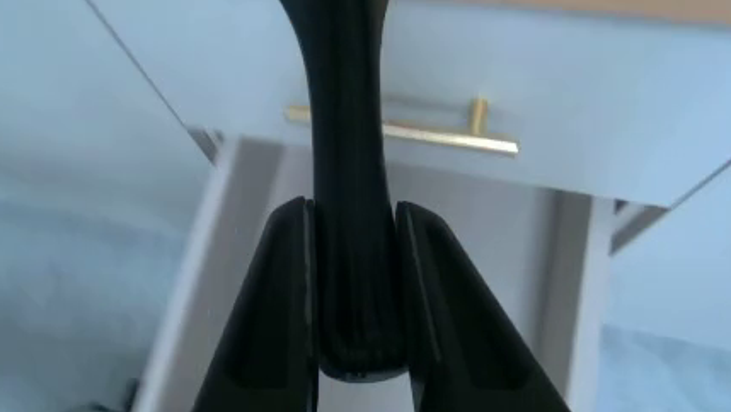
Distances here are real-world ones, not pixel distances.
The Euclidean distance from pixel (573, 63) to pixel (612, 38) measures 2.6 cm.
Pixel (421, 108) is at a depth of 37.8 cm.
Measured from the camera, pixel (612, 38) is 28.0 cm away.
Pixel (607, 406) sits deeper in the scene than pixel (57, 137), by 39.6 cm.
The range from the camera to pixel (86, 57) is 37.5 cm.
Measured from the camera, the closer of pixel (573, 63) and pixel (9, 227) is pixel (573, 63).
